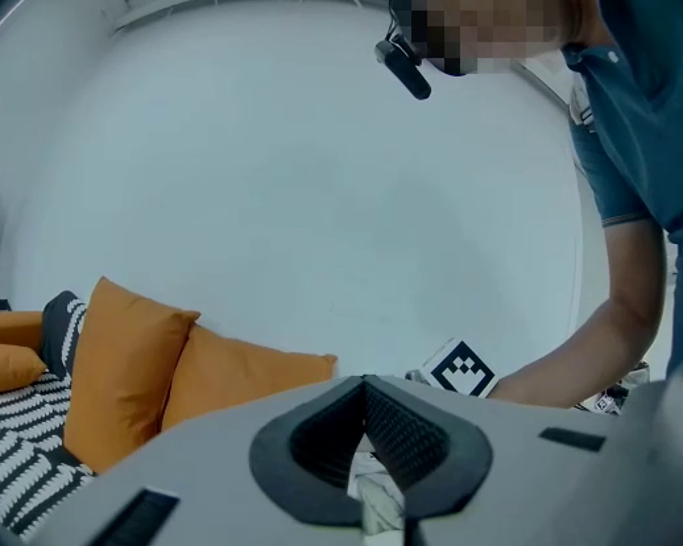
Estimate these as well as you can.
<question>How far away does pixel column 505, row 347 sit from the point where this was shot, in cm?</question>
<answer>Approx. 53.5 centimetres</answer>
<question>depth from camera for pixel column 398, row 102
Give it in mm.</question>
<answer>Approx. 590 millimetres</answer>
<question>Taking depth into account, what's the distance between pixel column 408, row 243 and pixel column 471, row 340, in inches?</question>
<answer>Approx. 14.4 inches</answer>
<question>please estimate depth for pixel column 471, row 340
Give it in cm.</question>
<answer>Approx. 52.8 centimetres</answer>
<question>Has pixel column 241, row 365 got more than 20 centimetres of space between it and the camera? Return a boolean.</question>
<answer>True</answer>
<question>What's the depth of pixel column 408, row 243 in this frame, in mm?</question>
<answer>Approx. 546 millimetres</answer>
